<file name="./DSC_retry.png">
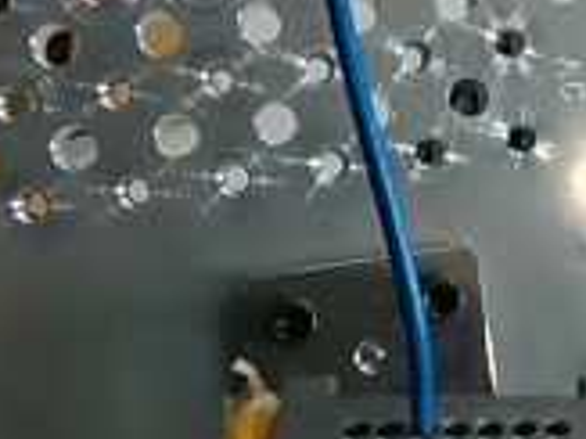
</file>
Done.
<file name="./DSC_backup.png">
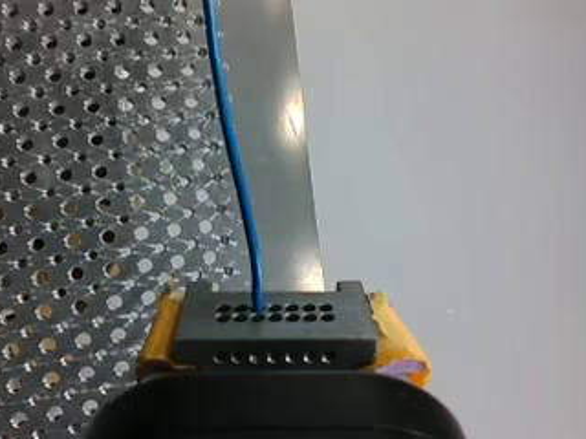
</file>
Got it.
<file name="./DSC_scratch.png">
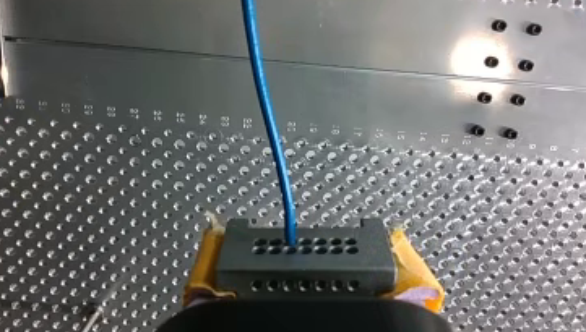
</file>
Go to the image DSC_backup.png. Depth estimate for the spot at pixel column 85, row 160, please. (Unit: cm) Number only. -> 33
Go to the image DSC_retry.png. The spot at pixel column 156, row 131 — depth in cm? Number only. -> 22
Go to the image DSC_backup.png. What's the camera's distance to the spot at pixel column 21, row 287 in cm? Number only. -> 31
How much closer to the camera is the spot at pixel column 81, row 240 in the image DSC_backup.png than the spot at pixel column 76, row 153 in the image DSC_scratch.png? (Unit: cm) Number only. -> 12
